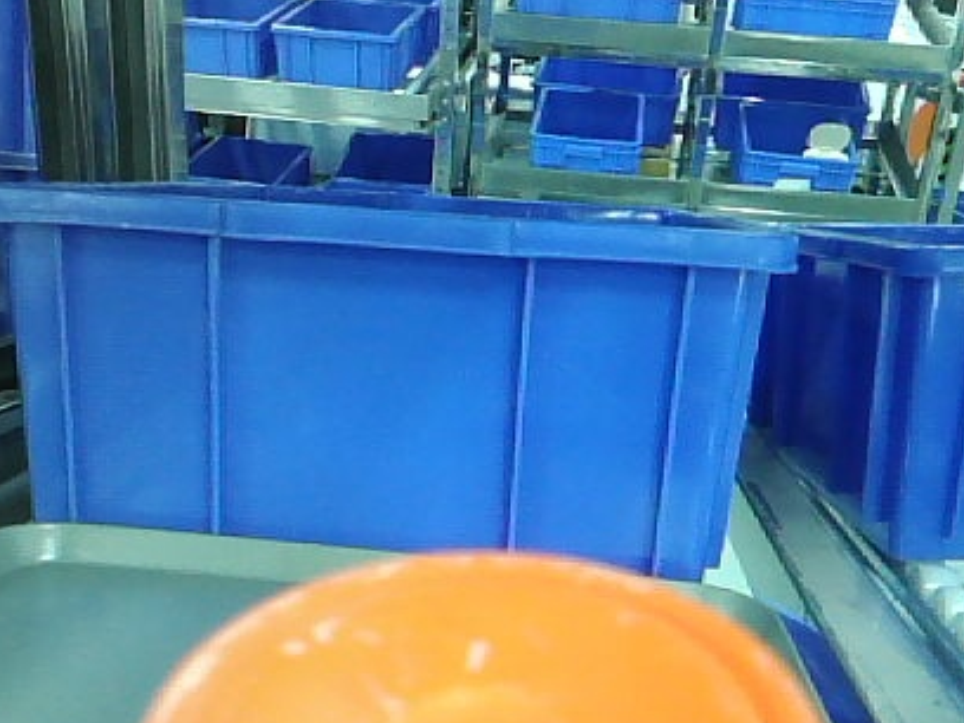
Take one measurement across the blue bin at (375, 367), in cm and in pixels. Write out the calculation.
Real size ≈ 32.6 cm
Opposite edges: (16, 334), (743, 401)
Apparent size = √((743 − 16)² + (401 − 334)²) = 730 px
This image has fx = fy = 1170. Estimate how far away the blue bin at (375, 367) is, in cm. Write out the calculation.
Distance from the camera = focal length × real size ÷ apparent size = 1170 × 32.6 ÷ 730 = 52.2 cm
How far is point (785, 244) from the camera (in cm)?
48.5
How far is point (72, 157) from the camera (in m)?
0.913
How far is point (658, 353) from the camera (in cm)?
50.4
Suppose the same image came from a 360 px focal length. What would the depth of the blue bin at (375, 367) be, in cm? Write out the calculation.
Distance from the camera = focal length × real size ÷ apparent size = 360 × 32.6 ÷ 730 = 16.1 cm
